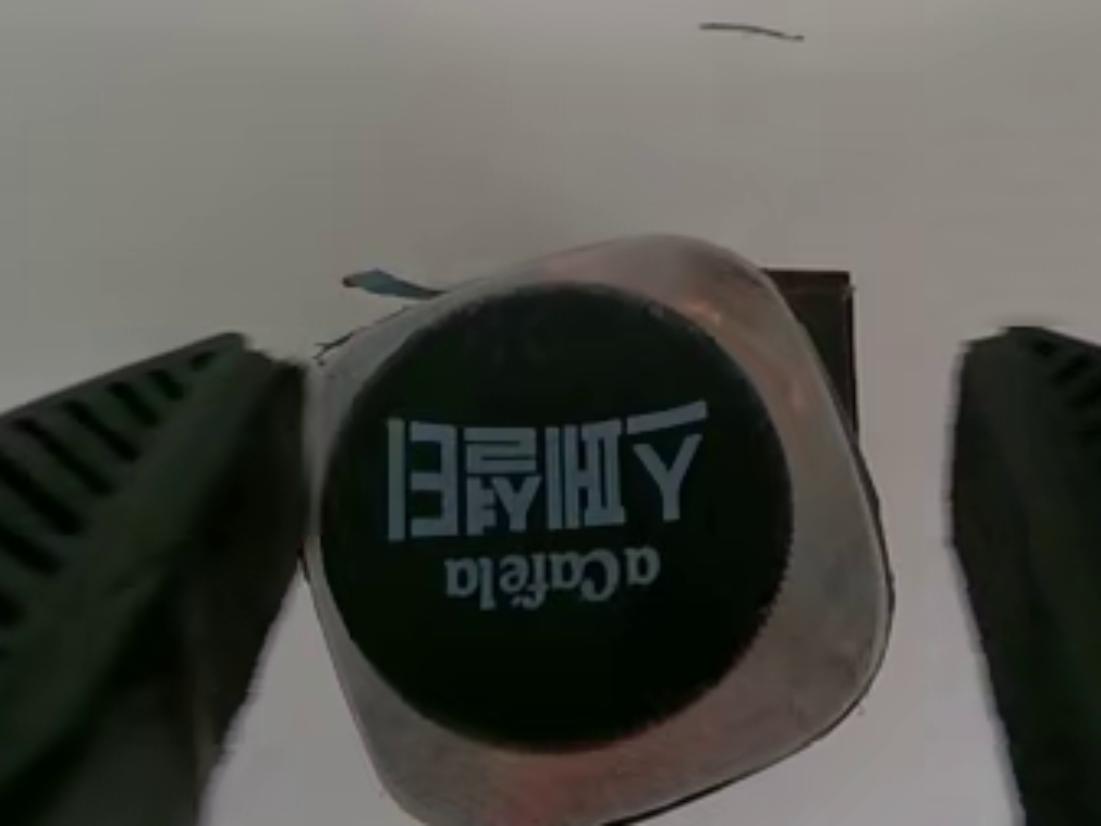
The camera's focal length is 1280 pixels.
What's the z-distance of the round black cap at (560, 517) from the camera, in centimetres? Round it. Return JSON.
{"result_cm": 10}

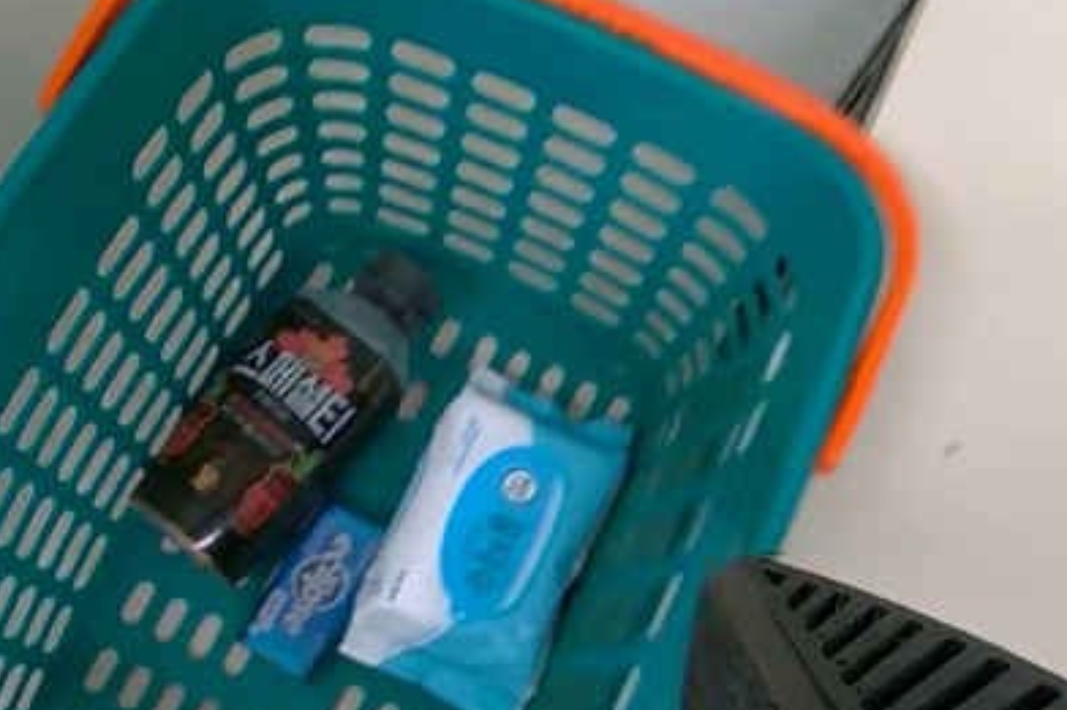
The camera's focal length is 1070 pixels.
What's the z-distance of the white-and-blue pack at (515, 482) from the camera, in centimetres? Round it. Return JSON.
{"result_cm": 46}

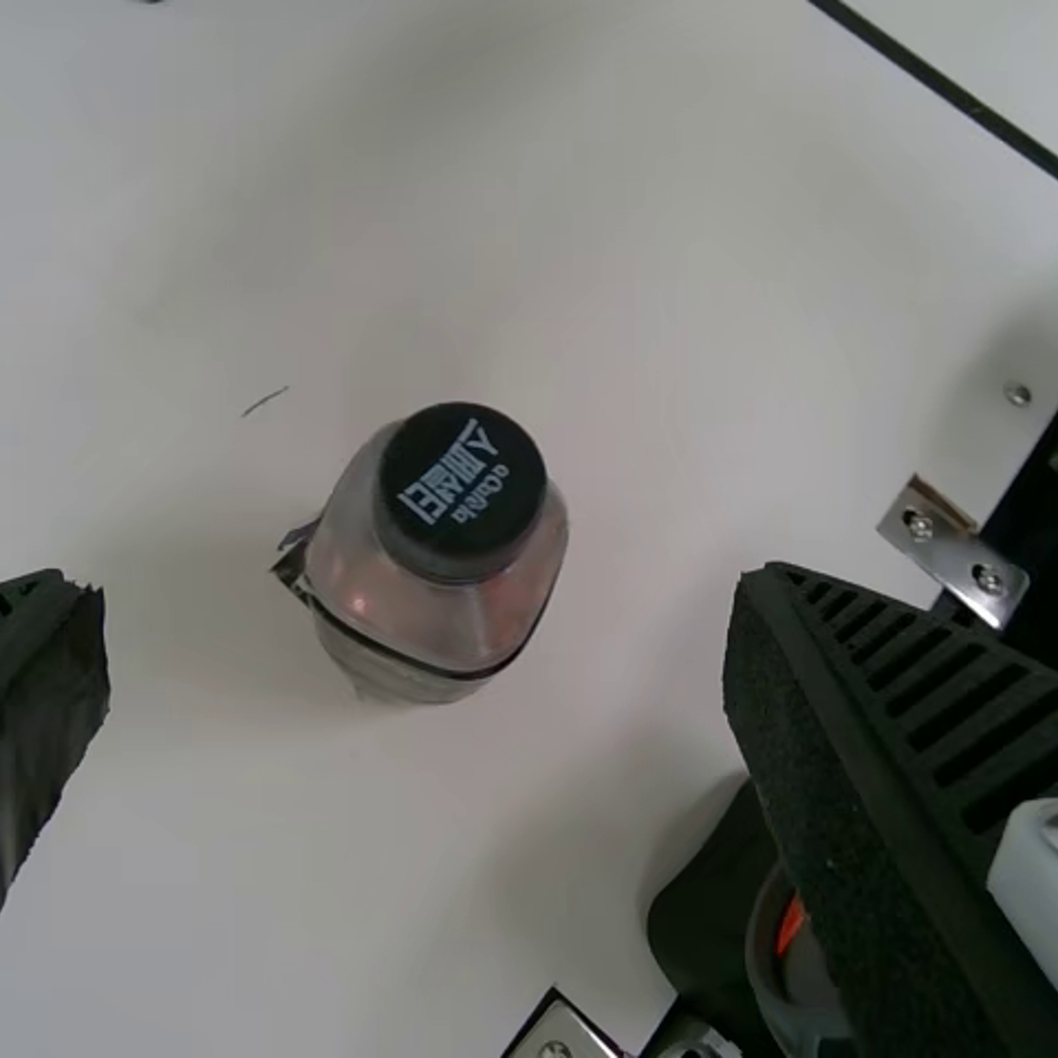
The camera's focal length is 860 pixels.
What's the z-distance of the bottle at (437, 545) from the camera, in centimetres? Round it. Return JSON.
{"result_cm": 18}

